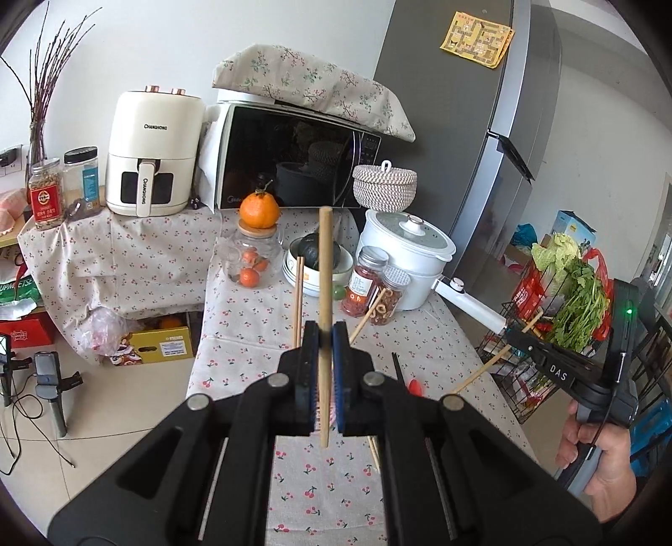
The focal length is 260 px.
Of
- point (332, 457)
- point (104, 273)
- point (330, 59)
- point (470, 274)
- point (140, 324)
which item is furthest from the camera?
point (470, 274)

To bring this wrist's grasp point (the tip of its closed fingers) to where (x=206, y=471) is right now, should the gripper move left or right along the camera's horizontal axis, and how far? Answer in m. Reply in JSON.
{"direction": "left", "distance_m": 0.031}

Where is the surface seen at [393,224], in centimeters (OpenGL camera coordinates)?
(16.0, 9.3, -57.9)

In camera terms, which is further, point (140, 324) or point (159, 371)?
point (159, 371)

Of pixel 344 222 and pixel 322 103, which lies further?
pixel 344 222

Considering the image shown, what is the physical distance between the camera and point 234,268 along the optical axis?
518 millimetres

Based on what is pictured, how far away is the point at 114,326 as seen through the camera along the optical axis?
43.6cm

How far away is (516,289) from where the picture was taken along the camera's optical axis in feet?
1.816

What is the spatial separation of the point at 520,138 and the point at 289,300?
2.868 feet

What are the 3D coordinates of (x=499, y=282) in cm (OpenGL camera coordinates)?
(142.3, -14.7, -175.7)

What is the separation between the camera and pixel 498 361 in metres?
0.586

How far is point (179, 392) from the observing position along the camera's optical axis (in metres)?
0.552

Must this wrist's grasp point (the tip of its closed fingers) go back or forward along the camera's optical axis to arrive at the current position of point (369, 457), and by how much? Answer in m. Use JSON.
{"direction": "forward", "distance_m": 0.153}

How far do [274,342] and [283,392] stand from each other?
380mm

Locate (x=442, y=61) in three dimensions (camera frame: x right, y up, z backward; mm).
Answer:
(402, 697, -610)

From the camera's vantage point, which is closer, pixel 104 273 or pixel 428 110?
pixel 104 273

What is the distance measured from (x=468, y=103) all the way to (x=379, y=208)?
480 mm

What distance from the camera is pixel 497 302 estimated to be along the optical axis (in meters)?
1.434

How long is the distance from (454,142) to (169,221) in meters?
0.834

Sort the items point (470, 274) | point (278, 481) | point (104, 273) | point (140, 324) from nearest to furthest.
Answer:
point (278, 481) → point (104, 273) → point (140, 324) → point (470, 274)

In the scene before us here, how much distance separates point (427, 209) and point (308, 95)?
52.7cm

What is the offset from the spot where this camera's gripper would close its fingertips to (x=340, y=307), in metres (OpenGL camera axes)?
(0.035, -0.060, -0.430)

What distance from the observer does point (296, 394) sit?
0.236 feet

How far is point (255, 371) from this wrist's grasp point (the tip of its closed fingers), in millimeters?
293

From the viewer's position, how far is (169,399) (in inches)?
20.65

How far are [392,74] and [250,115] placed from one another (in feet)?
2.225

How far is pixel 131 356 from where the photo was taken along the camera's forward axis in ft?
1.765
